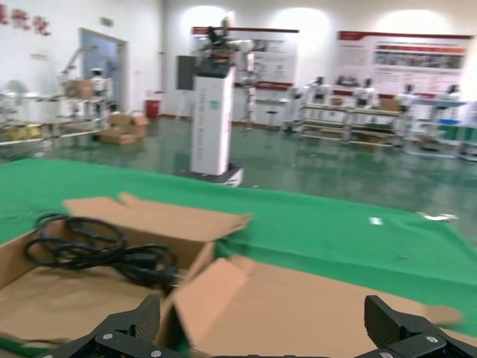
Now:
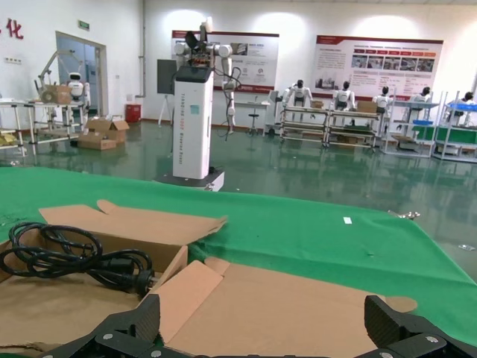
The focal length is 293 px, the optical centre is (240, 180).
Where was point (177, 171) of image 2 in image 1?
[195, 167]
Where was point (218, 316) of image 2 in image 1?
[246, 318]
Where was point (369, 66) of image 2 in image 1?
[392, 62]
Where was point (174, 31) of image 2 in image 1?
[193, 28]
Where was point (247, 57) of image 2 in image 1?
[267, 53]
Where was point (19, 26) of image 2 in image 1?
[45, 23]
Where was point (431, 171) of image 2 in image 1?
[456, 172]
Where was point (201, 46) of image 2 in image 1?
[222, 41]
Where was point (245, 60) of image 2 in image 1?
[264, 56]
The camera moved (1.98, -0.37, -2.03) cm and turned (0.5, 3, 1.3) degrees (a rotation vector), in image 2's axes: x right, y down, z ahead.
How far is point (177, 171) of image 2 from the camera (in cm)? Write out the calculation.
In image 1: (195, 167)
Lens distortion: small
With the camera's turn undone = (195, 167) rotated by (-0.5, -3, -1.3) degrees = (179, 171)
Disparity in x = 179 − 177 = 2 px, too small to triangulate
Depth by eye ≈ 267.5 cm
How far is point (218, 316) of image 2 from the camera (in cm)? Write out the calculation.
In image 1: (246, 318)
Lens distortion: small
With the camera's turn undone = (246, 318) rotated by (-0.5, -3, -1.3) degrees = (234, 321)
Disparity in x = 234 − 218 = 16 px
Pixels from centre = 234 − 240 = -6 px
Depth = (focal length × move right − pixels from centre × move ahead) / disparity = (293 × 1.98 − (-6) × (-2.03)) / 16 = (580.14 − 12.18) / 16 = 567.96 / 16 = 35.5 cm
